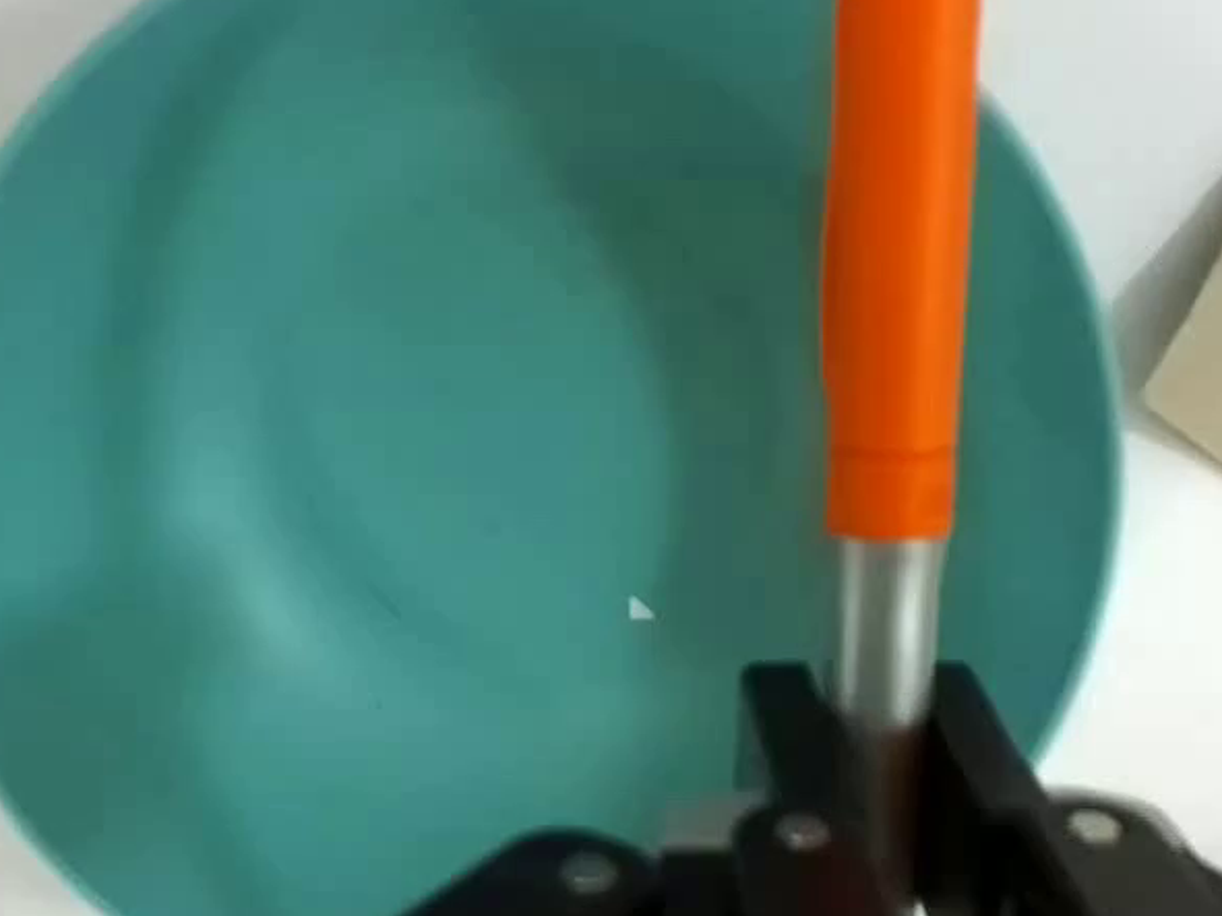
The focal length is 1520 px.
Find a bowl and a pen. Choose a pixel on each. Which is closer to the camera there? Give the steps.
Bowl: pixel (40, 472), depth ~ 22.6 cm
Pen: pixel (898, 242), depth ~ 14.2 cm
Comparison: 14.2 < 22.6
Closer to the camera: pen
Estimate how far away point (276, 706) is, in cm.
27.1
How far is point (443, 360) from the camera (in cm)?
26.8
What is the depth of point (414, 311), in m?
0.26
